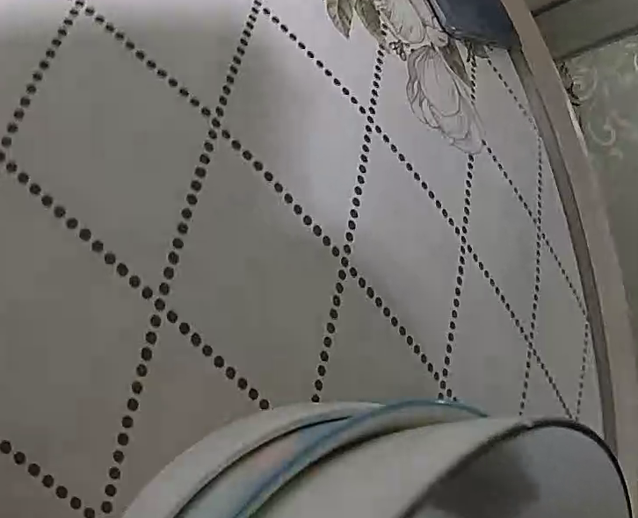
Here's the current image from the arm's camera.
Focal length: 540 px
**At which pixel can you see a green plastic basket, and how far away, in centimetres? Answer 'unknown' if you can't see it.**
unknown

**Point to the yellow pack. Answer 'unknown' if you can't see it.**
unknown

